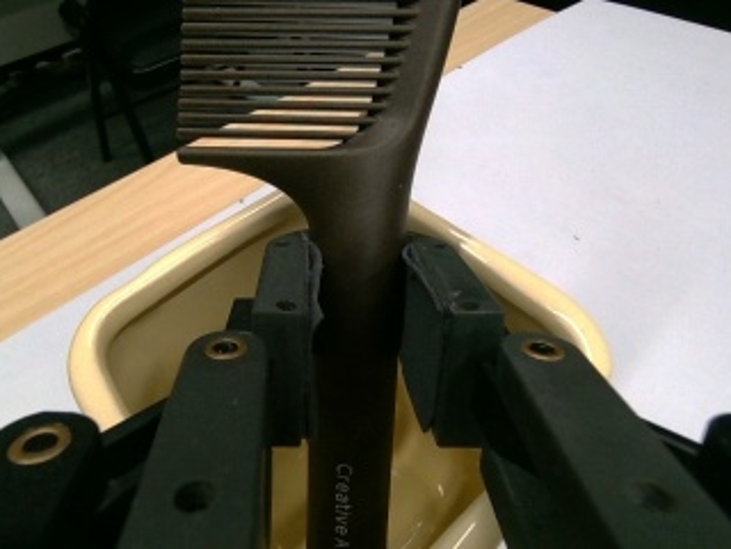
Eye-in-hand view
**Question:** Any idea how far the cream holder cup at pixel x=113, y=332 is from point x=407, y=330?
(A) 11.7cm
(B) 5.9cm
(C) 23.0cm
**Answer:** B

**Question:** How far apart, point to point, are point x=74, y=136 and the dark brown comb at pixel x=357, y=216?
(A) 271.4cm
(B) 92.7cm
(C) 54.2cm
(D) 158.6cm
**Answer:** D

**Question:** What distance separates the cream holder cup at pixel x=113, y=332 from the camera?
(A) 9.6cm
(B) 15.4cm
**Answer:** A

**Question:** delta depth point x=74, y=136 vs the dark brown comb at pixel x=357, y=216?
(A) 127.9cm
(B) 237.4cm
**Answer:** A

